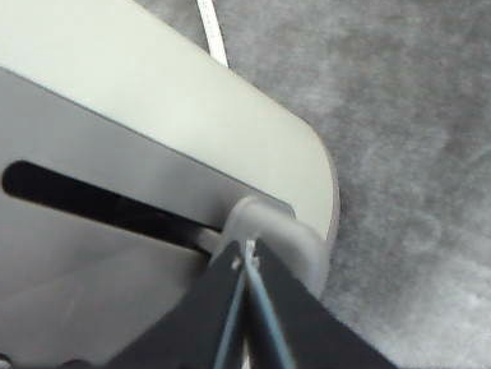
Input: For the pale lever, what's the left/right correction for the gripper, in m?
Output: 0.004 m to the right
Input: Distance the end effector must still advance to come level with the pale lever, in m?
Output: around 0.016 m
